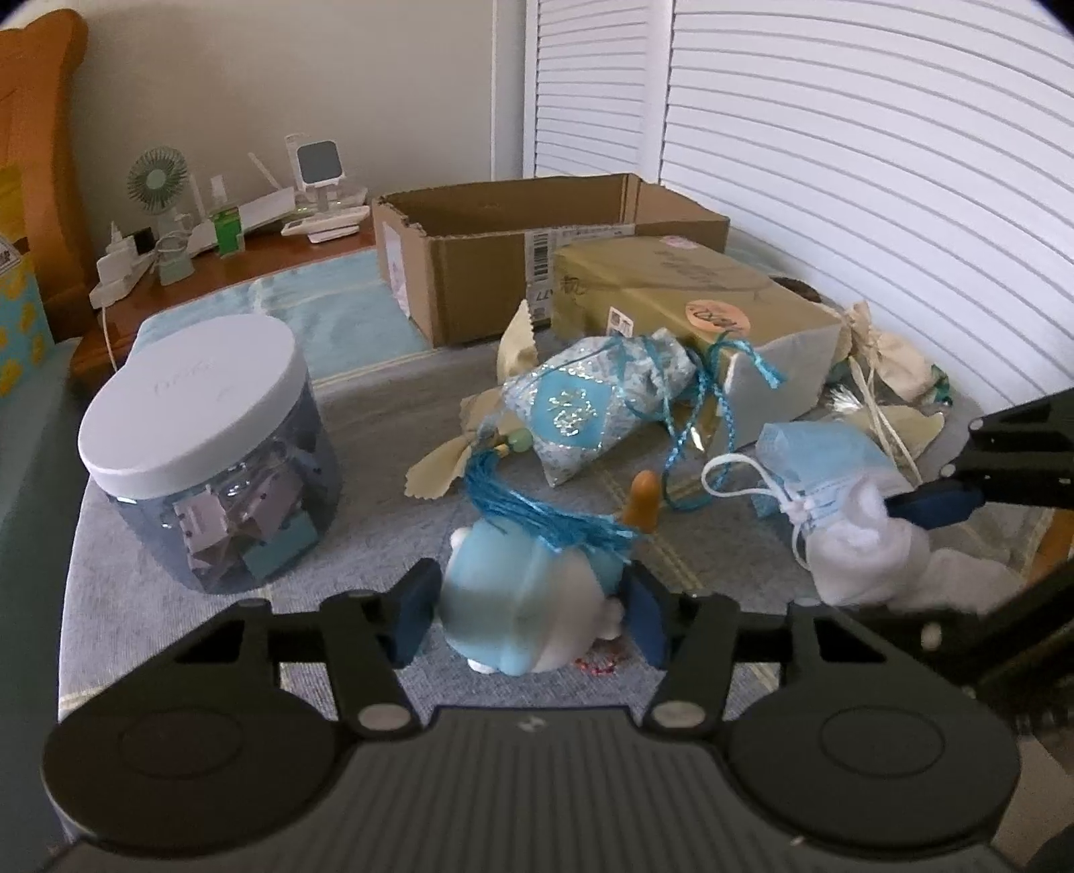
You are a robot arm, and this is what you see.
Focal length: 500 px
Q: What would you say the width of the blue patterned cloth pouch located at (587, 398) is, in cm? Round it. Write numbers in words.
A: Four centimetres.
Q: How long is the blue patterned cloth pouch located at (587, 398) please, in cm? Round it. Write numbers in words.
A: Seven centimetres.
